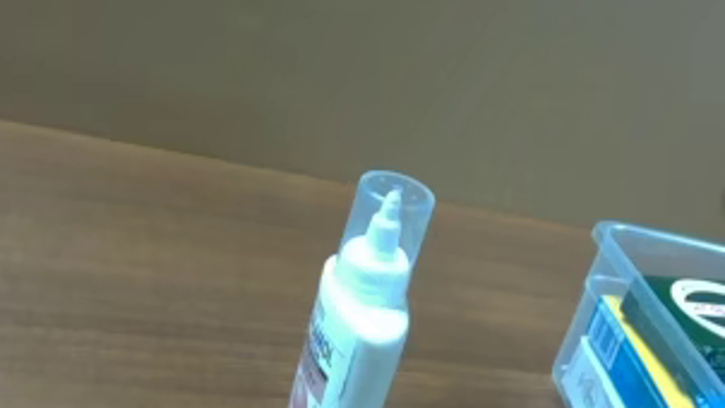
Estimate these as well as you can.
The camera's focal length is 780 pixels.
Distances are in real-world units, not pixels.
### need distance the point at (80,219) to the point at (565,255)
36.4 cm

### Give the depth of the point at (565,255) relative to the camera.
62.0 cm

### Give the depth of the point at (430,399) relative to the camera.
40.7 cm

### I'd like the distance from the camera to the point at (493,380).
43.8 cm

